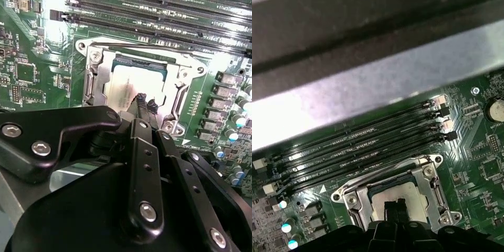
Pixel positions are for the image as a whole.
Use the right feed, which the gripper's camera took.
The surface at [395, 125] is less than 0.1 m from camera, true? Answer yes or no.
no

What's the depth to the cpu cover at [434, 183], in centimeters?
About 17.8 cm from the camera.

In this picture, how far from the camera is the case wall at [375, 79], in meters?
About 0.030 m.

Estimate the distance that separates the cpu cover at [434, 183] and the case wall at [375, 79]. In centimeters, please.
My estimate is 16.5 cm.

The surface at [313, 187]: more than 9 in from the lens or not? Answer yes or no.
no

